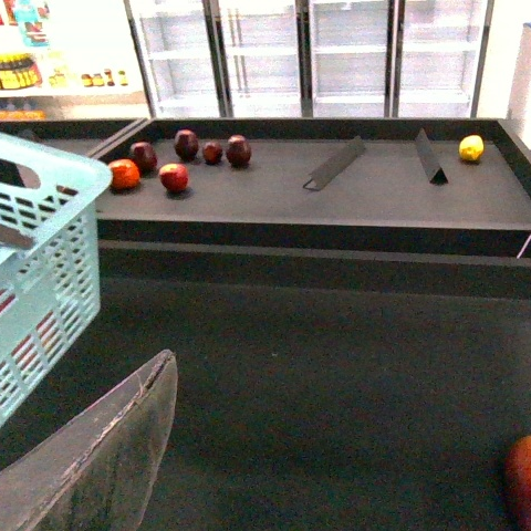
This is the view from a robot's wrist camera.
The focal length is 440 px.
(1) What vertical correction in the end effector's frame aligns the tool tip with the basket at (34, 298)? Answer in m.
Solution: down 0.150
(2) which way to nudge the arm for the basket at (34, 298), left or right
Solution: left
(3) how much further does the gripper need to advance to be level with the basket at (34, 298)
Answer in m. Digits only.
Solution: 0.253
